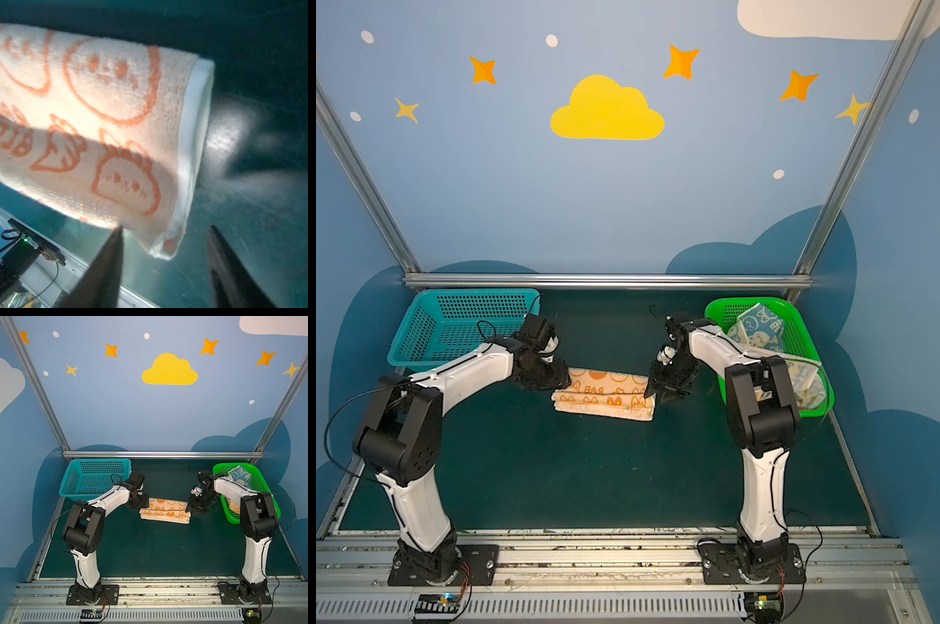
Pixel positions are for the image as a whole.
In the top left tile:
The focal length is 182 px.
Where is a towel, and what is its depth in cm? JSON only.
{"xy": [97, 118], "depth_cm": 9.4}
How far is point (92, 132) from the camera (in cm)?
10.7
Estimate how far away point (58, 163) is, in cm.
12.3
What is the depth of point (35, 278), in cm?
67.3
